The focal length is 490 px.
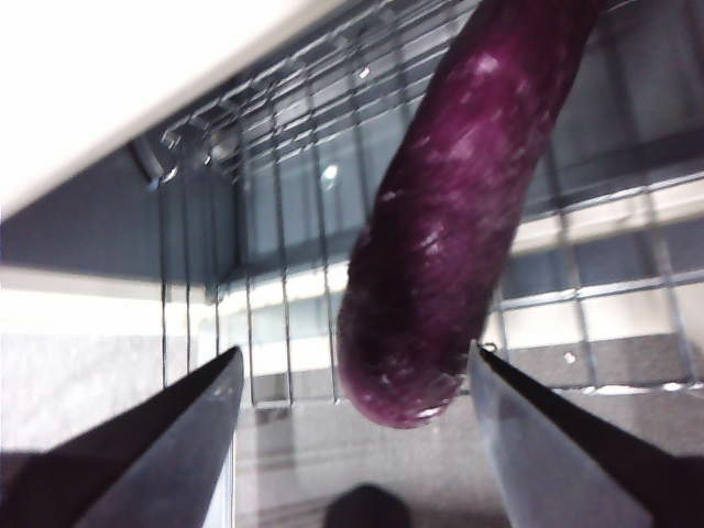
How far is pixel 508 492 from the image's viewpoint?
10.9 centimetres

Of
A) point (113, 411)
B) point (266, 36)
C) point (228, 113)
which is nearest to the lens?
point (266, 36)

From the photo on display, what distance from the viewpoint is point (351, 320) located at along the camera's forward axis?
0.437 ft

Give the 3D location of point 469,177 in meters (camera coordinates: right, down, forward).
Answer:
(0.027, -0.021, 0.122)

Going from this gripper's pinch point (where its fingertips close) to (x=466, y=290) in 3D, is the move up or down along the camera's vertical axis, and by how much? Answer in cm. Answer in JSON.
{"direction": "up", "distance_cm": 1.9}

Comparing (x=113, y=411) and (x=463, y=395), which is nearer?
(x=463, y=395)

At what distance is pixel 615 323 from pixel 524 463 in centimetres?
12.2

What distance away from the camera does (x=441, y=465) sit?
238mm

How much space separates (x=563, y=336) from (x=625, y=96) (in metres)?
0.098

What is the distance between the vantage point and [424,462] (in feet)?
0.800

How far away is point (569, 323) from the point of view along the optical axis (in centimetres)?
21.1

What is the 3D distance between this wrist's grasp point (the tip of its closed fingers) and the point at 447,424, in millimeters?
125

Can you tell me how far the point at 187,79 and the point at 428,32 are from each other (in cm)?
14.7

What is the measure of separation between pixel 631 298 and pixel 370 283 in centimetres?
12.6

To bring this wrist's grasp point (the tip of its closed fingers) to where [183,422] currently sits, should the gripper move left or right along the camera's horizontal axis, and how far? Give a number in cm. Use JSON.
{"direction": "left", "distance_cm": 3.3}

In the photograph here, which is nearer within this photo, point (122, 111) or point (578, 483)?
point (578, 483)

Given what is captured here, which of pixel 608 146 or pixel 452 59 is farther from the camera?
pixel 608 146

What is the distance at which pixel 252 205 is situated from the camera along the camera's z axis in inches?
11.96

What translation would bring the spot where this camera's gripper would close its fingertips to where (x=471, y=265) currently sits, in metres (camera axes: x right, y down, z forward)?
(0.028, -0.025, -0.010)

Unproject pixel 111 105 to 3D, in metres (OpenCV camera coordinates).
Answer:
(-0.059, -0.038, 0.119)

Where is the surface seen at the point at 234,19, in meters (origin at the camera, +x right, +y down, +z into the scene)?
(-0.027, -0.052, 0.106)

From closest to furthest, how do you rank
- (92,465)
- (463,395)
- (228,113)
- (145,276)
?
(92,465)
(463,395)
(145,276)
(228,113)

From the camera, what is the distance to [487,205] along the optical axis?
0.404 feet

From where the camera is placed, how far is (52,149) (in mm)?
129

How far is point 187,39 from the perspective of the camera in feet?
0.351

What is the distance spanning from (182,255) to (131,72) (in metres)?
0.176

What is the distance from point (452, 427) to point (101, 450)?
7.36 inches
